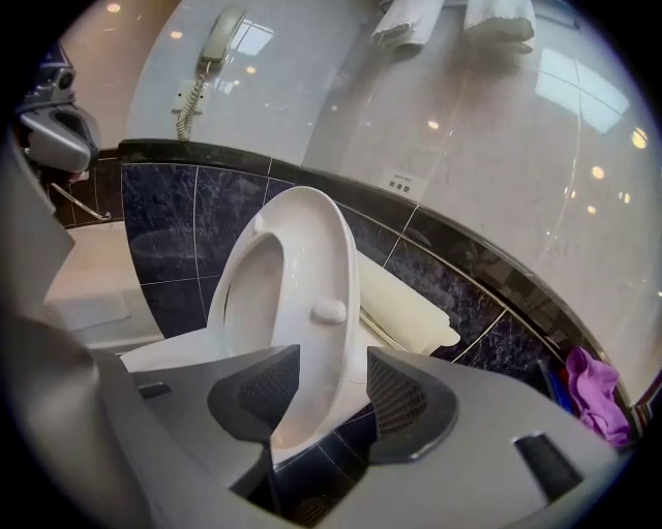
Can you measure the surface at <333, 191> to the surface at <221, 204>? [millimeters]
approximately 364 mm
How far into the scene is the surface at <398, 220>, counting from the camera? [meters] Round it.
approximately 0.29 m
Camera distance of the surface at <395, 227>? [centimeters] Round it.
approximately 30 cm
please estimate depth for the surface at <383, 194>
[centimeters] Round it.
approximately 31 cm
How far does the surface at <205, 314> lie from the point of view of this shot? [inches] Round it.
approximately 24 in
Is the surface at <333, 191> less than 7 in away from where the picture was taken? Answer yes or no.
no
